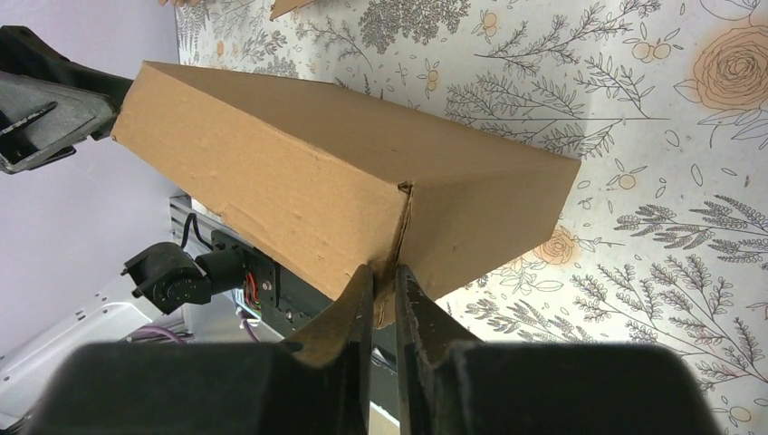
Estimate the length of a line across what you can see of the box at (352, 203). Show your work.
Real size ≈ 29.3 cm
Endpoints: (114, 129), (518, 255)
Size in the image = √((518 − 114)² + (255 − 129)²) = 423 px
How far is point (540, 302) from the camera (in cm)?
29.6
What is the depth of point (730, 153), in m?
0.21
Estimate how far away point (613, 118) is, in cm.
24.3
